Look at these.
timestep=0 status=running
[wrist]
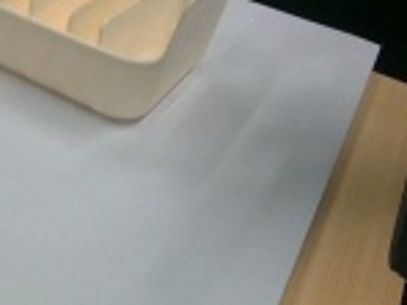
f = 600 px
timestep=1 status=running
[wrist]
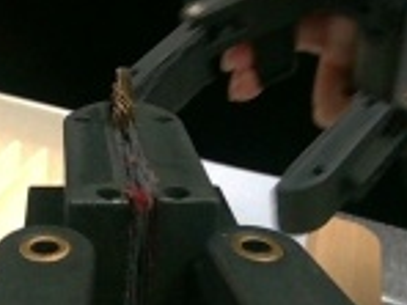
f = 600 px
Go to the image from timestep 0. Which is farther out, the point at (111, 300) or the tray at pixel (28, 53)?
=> The tray at pixel (28, 53).
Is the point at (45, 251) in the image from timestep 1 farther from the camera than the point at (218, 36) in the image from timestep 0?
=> No.
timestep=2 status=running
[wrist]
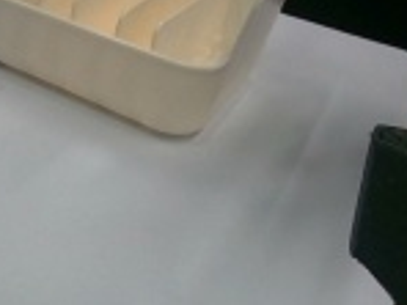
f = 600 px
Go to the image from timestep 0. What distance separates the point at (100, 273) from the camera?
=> 28.1 centimeters.
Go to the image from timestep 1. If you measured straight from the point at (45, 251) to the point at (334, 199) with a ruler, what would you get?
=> 11.2 centimeters.
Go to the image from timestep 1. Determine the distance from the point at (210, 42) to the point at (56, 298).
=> 16.6 centimeters.
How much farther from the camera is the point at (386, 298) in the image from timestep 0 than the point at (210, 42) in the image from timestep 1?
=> 12.1 centimeters.
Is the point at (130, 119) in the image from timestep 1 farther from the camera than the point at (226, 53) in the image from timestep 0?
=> No.
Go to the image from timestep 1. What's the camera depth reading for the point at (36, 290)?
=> 6.3 centimeters.
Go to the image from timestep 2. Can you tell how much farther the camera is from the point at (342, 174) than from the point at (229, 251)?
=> 8.2 centimeters.
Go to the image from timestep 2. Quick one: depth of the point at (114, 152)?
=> 31.9 centimeters.
